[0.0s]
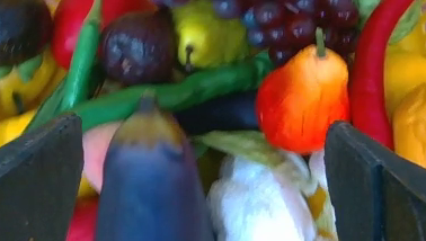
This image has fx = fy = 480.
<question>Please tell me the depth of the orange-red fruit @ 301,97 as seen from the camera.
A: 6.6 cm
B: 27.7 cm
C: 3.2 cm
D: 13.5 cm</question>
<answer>B</answer>
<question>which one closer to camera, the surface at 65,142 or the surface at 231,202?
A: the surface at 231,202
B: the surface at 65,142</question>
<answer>B</answer>
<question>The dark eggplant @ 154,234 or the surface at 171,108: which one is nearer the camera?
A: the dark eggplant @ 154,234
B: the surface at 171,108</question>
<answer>A</answer>
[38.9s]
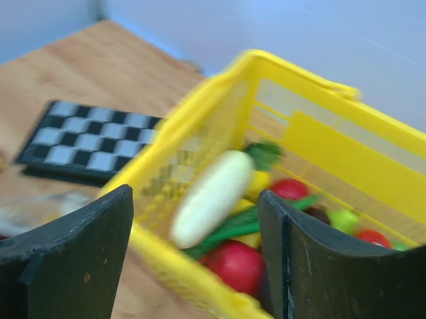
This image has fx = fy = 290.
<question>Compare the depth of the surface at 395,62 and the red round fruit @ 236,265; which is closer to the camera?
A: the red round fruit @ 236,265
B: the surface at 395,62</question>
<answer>A</answer>
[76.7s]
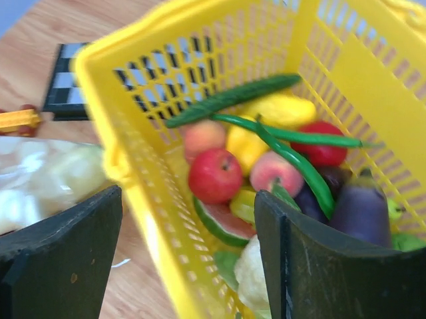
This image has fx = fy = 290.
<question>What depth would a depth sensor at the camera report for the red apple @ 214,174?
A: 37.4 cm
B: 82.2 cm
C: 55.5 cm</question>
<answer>A</answer>
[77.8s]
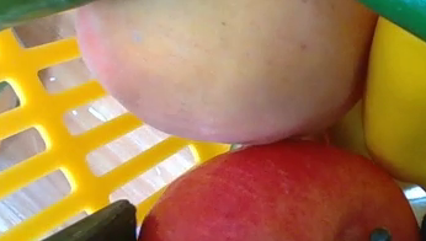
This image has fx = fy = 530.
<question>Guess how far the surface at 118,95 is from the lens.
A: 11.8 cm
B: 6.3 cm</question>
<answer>A</answer>
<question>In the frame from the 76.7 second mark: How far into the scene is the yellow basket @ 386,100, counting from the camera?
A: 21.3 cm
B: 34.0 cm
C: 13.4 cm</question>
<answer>B</answer>
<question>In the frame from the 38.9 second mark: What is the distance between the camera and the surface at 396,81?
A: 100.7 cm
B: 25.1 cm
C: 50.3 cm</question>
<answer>C</answer>
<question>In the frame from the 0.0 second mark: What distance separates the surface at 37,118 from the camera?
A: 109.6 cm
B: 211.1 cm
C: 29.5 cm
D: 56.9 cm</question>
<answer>C</answer>
